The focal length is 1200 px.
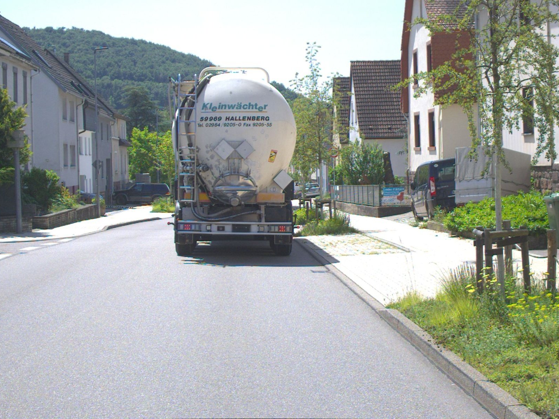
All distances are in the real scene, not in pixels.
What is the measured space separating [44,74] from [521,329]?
5969 centimetres

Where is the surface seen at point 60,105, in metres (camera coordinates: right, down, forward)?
(-12.45, -5.87, 67.77)

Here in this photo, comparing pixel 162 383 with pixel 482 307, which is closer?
pixel 162 383

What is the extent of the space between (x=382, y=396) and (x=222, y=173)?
14626mm

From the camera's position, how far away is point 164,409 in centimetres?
824

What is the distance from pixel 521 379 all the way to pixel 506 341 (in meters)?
1.42

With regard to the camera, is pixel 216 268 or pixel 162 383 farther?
pixel 216 268

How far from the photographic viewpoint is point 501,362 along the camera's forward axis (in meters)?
9.61

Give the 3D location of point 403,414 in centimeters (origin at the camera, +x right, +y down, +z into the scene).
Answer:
(83, 138, 808)

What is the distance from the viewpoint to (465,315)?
11.7 metres

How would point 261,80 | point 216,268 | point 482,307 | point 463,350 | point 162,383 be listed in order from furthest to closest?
point 261,80, point 216,268, point 482,307, point 463,350, point 162,383

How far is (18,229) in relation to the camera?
3789cm

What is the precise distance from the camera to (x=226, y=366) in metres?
10.2

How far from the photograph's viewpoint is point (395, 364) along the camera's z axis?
34.4 ft

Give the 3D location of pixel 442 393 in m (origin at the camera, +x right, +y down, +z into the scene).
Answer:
(1.21, 1.36, 8.94)

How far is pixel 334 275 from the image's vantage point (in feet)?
67.0

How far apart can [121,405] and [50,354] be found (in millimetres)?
2774

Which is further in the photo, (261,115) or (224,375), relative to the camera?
(261,115)

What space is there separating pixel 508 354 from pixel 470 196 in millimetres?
22794

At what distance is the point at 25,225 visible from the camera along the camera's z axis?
3814cm

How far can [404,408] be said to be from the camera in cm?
841

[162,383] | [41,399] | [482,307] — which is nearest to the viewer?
[41,399]

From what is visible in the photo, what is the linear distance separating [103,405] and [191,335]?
3827 millimetres
